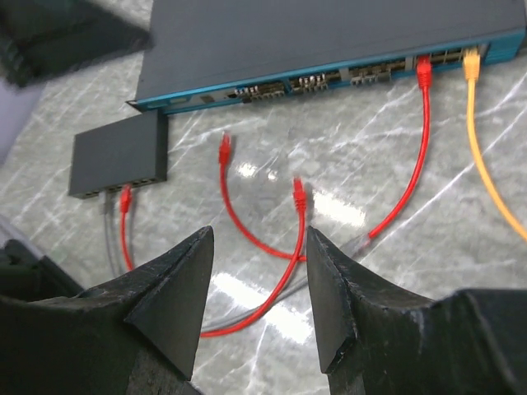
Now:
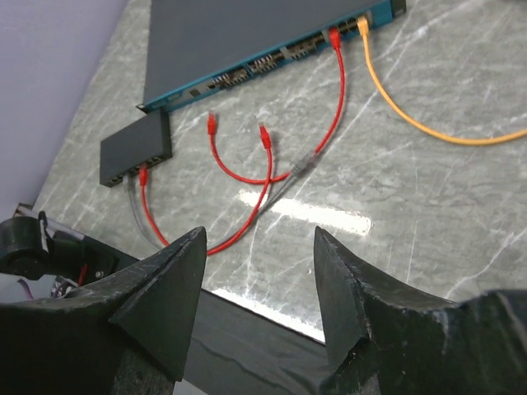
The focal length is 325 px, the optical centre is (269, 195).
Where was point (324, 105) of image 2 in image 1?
[388, 165]
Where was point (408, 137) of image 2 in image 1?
[509, 250]
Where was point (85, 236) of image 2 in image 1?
[44, 256]
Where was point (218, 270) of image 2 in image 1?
[211, 361]
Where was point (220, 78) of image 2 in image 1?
[246, 90]
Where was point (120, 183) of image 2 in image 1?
[95, 198]
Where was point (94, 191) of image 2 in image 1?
[61, 197]
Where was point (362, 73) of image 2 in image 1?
[453, 132]
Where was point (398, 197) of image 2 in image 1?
hidden
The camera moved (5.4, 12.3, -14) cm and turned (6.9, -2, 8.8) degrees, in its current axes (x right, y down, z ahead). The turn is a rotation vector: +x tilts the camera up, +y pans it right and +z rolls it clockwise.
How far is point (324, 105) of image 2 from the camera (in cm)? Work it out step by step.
Same point in image 1: (388, 165)
Lens distortion: small
With the camera's turn undone = (388, 165) rotated by (-6.9, 2, -8.8) degrees = (397, 185)
Shift in y = 185 − 105 = 80 px
Pixels from centre = 185 − 195 = -10 px
Depth = (focal length × move down − pixels from centre × move ahead) ÷ shift = (325 × 12.3 − (-10) × (-14)) ÷ 80 = (3997.5 − 140) ÷ 80 = 3857.5 ÷ 80 = 48.2 cm
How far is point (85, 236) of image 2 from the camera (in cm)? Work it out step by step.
Same point in image 1: (44, 256)
Lens distortion: small
With the camera's turn undone = (44, 256) rotated by (-6.9, 2, -8.8) degrees = (68, 329)
Shift in y = 329 − 236 = 93 px
Pixels from centre = 329 − 195 = 134 px
Depth = (focal length × move down − pixels from centre × move ahead) ÷ shift = (325 × 12.3 − 134 × (-14)) ÷ 93 = (3997.5 − (-1876)) ÷ 93 = 5873.5 ÷ 93 = 63.2 cm
